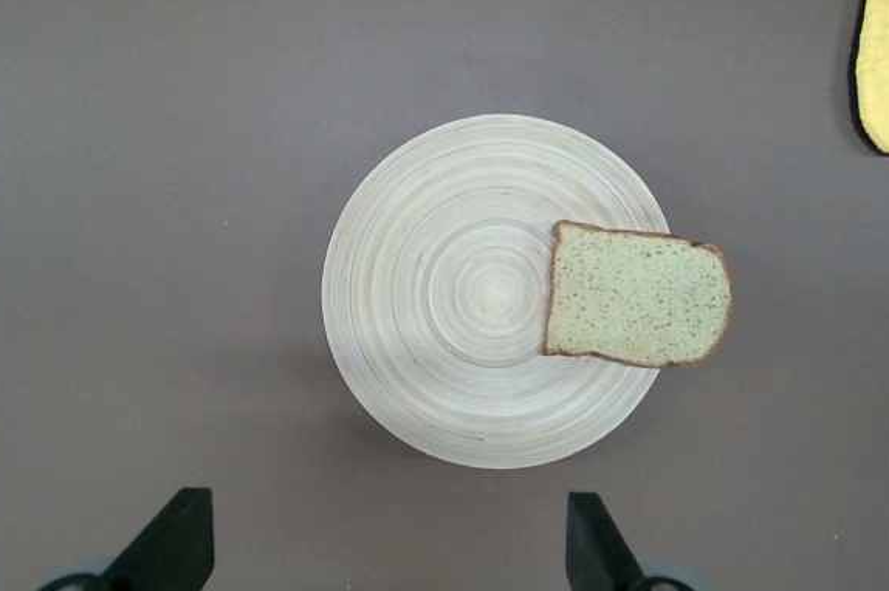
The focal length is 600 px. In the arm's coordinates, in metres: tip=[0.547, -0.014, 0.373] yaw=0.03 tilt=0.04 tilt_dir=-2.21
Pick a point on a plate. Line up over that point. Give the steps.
Plate: at (442, 245)
Spot straight below the gripper: (428, 298)
Error right in the image ≈ 0.012 m
Error up in the image ≈ 0.047 m
Image right, in the arm's axes = (cos(yaw), sin(yaw)) = (cos(0.03), sin(0.03)) = (1.000, 0.030)
Image up, in the arm's axes = (-sin(yaw), cos(yaw)) = (-0.030, 1.000)
Move = error right × image right + error up × image up = 0.012 × (1.000, 0.030) + 0.047 × (-0.030, 1.000) = (0.011, 0.047) m
Goal = tip + move = (0.547, -0.014) + (0.011, 0.047) = (0.558, 0.033) m
Length of the move = √(0.011² + 0.047²) = 0.048 m
Already lined up (within 0.02 m)? 0.048 ≥ 0.02, so no
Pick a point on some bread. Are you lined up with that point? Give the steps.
Bread: at (637, 299)
Spot straight below the gripper: (428, 298)
Error right in the image ≈ 0.169 m
Error up in the image ≈ 0.003 m
Image right, in the arm's axes = (cos(yaw), sin(yaw)) = (cos(0.03), sin(0.03)) = (1.000, 0.030)
Image up, in the arm's axes = (-sin(yaw), cos(yaw)) = (-0.030, 1.000)
Move = error right × image right + error up × image up = 0.169 × (1.000, 0.030) + 0.003 × (-0.030, 1.000) = (0.169, 0.008) m
Goal = tip + move = (0.547, -0.014) + (0.169, 0.008) = (0.716, -0.006) m
Length of the move = √(0.169² + 0.008²) = 0.169 m
Lined up (within 0.02 m)? 0.169 ≥ 0.02, so no
